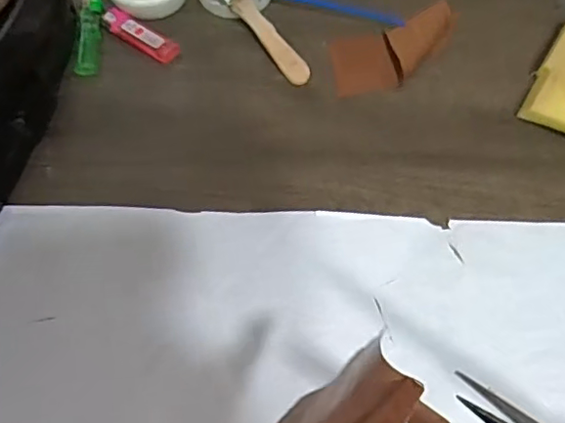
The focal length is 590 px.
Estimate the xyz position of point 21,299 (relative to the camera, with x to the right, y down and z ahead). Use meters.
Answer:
(-0.183, 0.062, 0.420)

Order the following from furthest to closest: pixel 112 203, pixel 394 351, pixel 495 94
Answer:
pixel 495 94 > pixel 112 203 > pixel 394 351

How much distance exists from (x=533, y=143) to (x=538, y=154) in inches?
0.46

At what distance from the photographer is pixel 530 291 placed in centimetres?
42.2

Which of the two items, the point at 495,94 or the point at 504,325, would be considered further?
the point at 495,94

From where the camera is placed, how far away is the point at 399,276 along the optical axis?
0.426m

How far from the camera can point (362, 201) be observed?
0.458 m

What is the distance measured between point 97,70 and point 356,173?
0.788ft

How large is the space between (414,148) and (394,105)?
0.044 metres

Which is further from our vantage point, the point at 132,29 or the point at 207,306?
the point at 132,29

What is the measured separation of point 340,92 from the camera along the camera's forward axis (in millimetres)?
507

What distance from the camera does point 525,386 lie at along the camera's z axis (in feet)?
1.281

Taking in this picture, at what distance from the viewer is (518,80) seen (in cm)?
51.6

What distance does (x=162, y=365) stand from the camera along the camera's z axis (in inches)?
15.73

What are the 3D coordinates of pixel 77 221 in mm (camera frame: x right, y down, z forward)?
(-153, 8, 448)

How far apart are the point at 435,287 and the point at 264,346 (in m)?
0.130

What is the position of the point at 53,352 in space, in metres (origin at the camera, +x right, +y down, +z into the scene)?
(-0.155, 0.096, 0.402)

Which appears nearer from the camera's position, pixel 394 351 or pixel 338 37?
pixel 394 351

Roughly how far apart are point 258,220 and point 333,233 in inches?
2.25

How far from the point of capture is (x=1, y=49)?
437 mm

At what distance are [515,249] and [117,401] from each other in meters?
0.304

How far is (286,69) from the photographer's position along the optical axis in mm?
518

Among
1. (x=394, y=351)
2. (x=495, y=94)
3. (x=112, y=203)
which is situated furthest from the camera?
(x=495, y=94)
